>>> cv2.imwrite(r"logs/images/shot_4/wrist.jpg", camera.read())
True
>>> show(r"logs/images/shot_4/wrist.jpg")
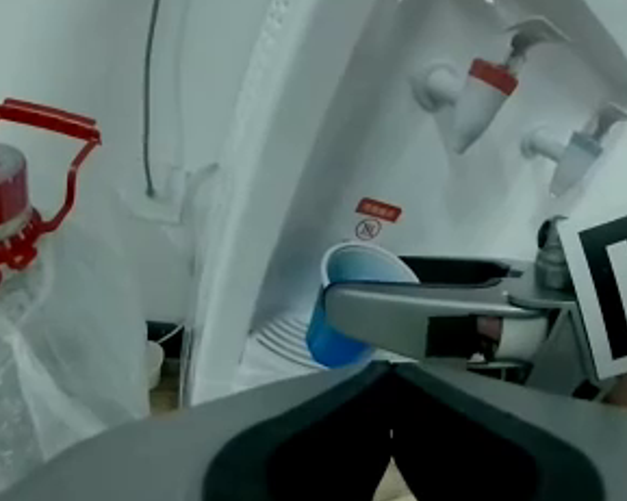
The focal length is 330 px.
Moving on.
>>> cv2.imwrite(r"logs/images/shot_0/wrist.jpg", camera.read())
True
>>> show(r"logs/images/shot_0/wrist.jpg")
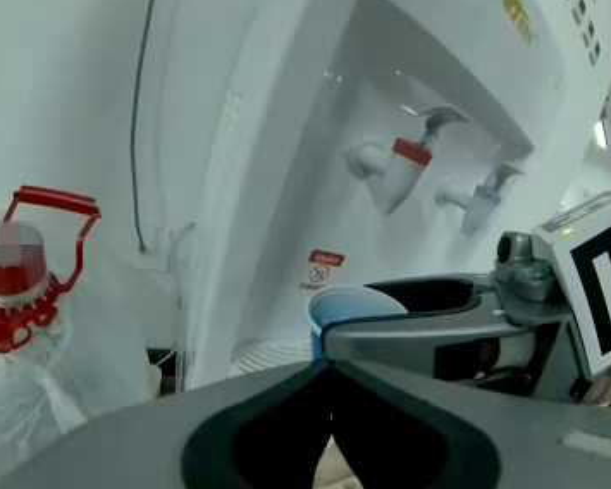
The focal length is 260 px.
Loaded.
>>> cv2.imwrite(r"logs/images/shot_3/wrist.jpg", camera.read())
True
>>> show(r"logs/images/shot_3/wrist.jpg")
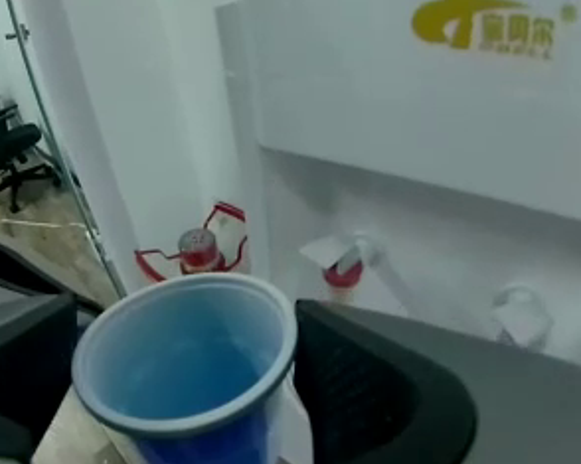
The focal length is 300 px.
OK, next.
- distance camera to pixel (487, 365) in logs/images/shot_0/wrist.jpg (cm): 10.5
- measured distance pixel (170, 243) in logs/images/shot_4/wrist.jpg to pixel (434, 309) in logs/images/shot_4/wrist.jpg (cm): 44.9
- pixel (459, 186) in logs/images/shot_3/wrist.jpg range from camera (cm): 13.7
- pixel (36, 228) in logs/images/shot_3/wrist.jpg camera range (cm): 129.4
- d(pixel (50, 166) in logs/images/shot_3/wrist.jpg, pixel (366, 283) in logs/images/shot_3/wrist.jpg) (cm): 238.3
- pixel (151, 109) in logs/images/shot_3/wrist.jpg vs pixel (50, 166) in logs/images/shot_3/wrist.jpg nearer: pixel (151, 109) in logs/images/shot_3/wrist.jpg
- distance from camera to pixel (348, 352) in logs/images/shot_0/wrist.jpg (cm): 12.3
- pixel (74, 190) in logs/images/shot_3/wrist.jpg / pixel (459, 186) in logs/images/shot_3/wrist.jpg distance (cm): 66.8
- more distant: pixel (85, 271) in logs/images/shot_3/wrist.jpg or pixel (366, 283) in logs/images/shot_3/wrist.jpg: pixel (85, 271) in logs/images/shot_3/wrist.jpg
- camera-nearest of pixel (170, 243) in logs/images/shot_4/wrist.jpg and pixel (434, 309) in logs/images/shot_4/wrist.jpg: pixel (434, 309) in logs/images/shot_4/wrist.jpg
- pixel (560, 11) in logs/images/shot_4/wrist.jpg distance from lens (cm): 12.3
